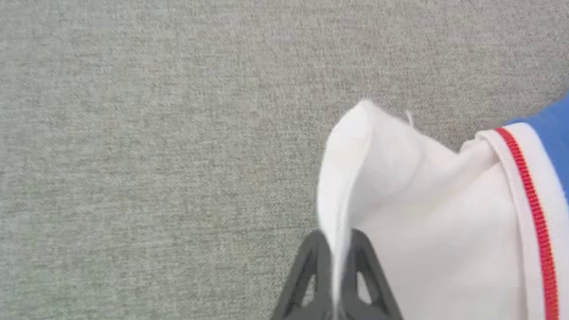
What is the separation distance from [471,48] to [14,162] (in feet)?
0.53

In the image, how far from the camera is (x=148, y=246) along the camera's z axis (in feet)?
0.46

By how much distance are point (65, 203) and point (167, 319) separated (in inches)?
1.83

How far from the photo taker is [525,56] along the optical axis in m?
0.18

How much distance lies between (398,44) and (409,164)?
0.235ft

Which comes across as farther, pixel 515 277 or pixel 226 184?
pixel 226 184

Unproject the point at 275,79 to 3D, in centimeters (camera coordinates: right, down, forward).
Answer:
(-0.3, -2.8, 16.8)

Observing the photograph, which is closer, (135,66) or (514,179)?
(514,179)

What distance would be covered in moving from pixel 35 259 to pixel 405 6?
0.513 ft

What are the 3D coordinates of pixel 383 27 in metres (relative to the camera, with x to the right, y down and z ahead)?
(0.038, -0.052, 0.182)

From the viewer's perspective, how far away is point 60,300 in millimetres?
135

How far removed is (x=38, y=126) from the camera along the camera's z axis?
15.9 cm

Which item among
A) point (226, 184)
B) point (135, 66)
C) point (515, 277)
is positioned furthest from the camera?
point (135, 66)

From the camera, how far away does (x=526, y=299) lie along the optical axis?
4.71 inches

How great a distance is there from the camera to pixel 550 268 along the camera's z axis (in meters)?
0.12

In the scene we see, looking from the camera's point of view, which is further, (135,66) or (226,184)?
(135,66)

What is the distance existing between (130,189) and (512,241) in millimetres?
113

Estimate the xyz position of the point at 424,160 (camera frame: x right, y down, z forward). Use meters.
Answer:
(0.038, 0.000, 0.126)

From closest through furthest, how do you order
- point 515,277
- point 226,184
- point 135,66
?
point 515,277, point 226,184, point 135,66

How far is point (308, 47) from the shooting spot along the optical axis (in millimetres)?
176

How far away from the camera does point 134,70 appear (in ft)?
0.56

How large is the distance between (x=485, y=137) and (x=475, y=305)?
0.165 ft

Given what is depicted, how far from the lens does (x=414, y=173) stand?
0.12 metres
